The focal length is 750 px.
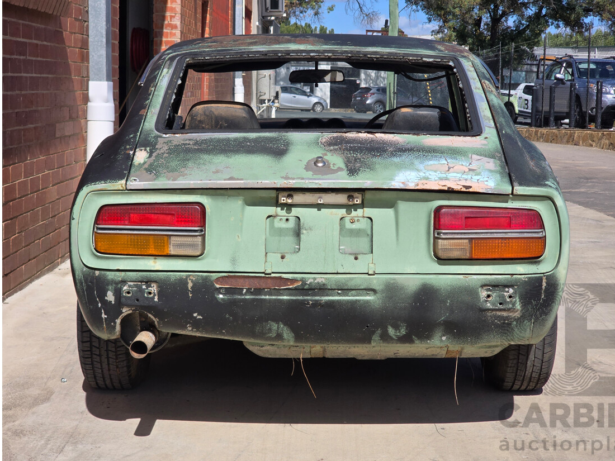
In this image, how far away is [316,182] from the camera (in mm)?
2652

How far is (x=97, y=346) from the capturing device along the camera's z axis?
3235 millimetres

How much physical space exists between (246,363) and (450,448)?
4.21ft

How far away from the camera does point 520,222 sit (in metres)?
2.69

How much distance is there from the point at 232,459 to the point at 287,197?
1006 mm

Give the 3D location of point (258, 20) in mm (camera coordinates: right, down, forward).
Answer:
(-1839, -7905, 28162)

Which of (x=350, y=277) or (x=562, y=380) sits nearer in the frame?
(x=350, y=277)

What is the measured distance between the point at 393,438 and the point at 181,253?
3.77ft

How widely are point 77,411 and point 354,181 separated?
160 cm

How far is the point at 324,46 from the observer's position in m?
3.50

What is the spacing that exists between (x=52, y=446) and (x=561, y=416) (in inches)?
84.0

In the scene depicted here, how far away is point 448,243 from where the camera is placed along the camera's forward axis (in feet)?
8.79

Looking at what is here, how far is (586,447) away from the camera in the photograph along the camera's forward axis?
298 cm

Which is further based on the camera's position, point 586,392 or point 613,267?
point 613,267

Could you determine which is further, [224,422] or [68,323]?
[68,323]

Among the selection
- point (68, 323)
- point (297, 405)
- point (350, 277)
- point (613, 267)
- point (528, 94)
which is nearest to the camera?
point (350, 277)

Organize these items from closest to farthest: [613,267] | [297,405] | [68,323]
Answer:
[297,405] < [68,323] < [613,267]

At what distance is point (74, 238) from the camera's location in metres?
2.74

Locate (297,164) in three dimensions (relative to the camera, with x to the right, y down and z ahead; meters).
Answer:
(-0.04, -0.24, 2.74)

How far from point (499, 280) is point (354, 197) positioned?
60 centimetres

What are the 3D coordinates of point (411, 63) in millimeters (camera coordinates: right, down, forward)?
(493, -788, 3540)

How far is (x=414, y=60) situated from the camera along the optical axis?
3461mm

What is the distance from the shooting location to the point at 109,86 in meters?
5.73
